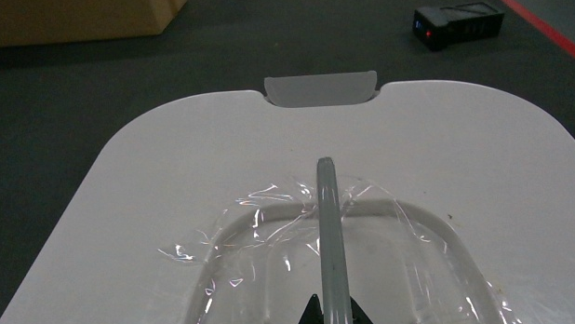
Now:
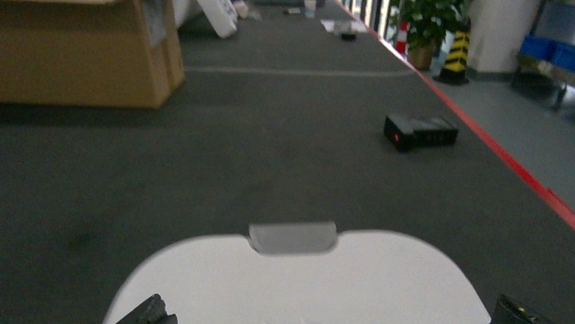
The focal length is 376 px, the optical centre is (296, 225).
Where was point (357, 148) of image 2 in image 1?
[382, 51]
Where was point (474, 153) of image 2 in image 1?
[523, 41]
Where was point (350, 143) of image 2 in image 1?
[374, 47]
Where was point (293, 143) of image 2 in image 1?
[309, 54]
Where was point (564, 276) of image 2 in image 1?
out of view
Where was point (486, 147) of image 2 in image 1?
[537, 33]
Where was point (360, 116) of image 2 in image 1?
[385, 17]
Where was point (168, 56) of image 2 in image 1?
out of view
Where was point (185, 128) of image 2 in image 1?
[191, 52]
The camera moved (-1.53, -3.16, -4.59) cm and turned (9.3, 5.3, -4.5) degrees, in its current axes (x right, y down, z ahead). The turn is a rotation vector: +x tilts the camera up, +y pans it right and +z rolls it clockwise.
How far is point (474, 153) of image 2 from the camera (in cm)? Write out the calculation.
In image 1: (523, 41)
Lens distortion: small
Without the rotation = (523, 41) rotated by (-9.3, -5.3, 4.5) degrees = (477, 133)
Shift in y = 133 − 153 = -20 px
Pixels from centre = 133 − 225 = -92 px
Depth = (focal length × move down − pixels from centre × move ahead) ÷ shift = (376 × (-3.16) − (-92) × (-4.59)) ÷ (-20) = (-1188.16 − 422.28) ÷ (-20) = -1610.44 ÷ (-20) = 80.5 cm
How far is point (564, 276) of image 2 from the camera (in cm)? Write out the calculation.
In image 1: out of view, so can't triangulate
Depth by eye ≈ 49.8 cm
